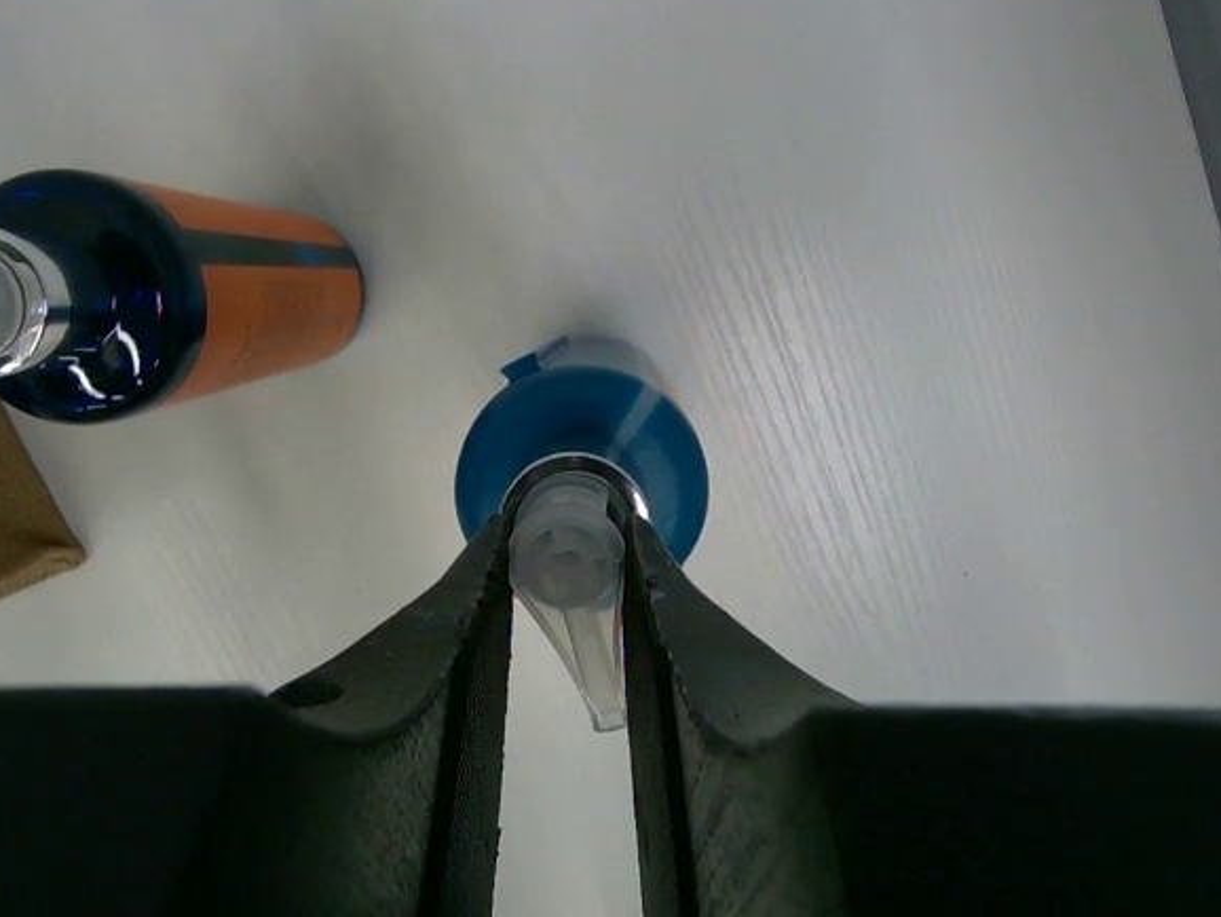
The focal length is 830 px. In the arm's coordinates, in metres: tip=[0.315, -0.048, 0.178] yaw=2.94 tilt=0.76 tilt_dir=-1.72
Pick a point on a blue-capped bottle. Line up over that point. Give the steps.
Blue-capped bottle: pixel (586, 442)
Going straight down, the gripper lands at: (568, 529)
Gap right in the picture: about 0.002 m
Gap up in the picture: about 0.013 m
Picture right, in the arm's axes = (cos(yaw), sin(yaw)) = (cos(2.94), sin(2.94)) = (-0.980, 0.200)
Picture up, in the arm's axes = (-sin(yaw), cos(yaw)) = (-0.200, -0.980)
Move = gap right * picture right + gap up * picture up = 0.002 * (-0.980, 0.200) + 0.013 * (-0.200, -0.980) = (-0.005, -0.012) m
Target = tip + move = (0.315, -0.048) + (-0.005, -0.012) = (0.310, -0.060) m
Length of the move = sqrt((-0.005)^2 + (-0.012)^2) = 0.013 m
Lined up before the move (within 0.02 m)? 0.013 < 0.02, so yes
